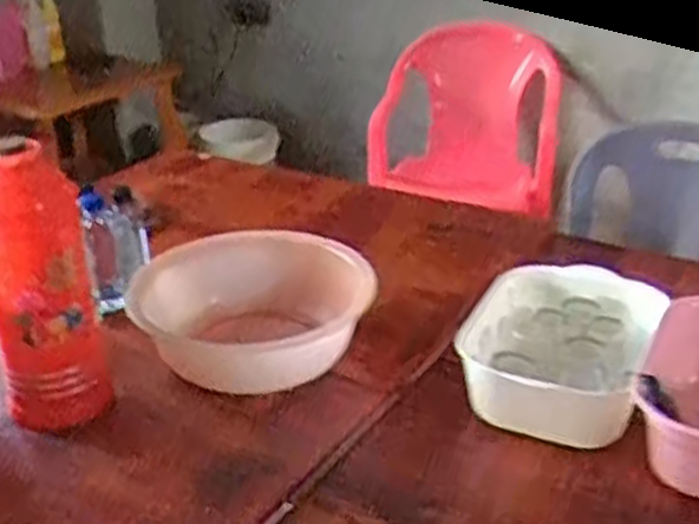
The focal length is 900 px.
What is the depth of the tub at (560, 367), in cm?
111.0
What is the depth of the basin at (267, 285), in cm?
119.8
